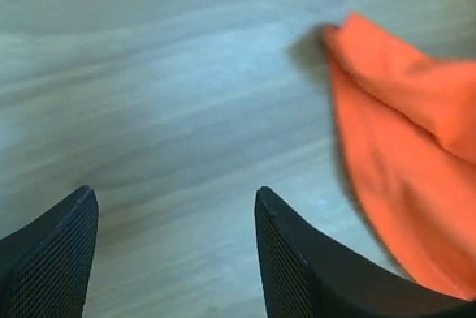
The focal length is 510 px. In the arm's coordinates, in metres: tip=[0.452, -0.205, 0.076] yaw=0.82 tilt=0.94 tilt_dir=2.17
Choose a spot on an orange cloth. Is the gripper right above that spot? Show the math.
Orange cloth: pixel (475, 159)
Going straight down, the gripper lands at: (139, 185)
Gap right in the image ≈ 0.143 m
Gap up in the image ≈ 0.010 m
Image right, in the arm's axes = (cos(yaw), sin(yaw)) = (cos(0.82), sin(0.82)) = (0.682, 0.731)
Image up, in the arm's axes = (-sin(yaw), cos(yaw)) = (-0.731, 0.682)
Move = gap right × image right + gap up × image up = 0.143 × (0.682, 0.731) + 0.010 × (-0.731, 0.682) = (0.090, 0.111) m
Goal = tip + move = (0.452, -0.205) + (0.090, 0.111) = (0.542, -0.094) m
Distance to move = √(0.090² + 0.111²) = 0.143 m
Lined up (within 0.02 m)? 0.143 ≥ 0.02, so no
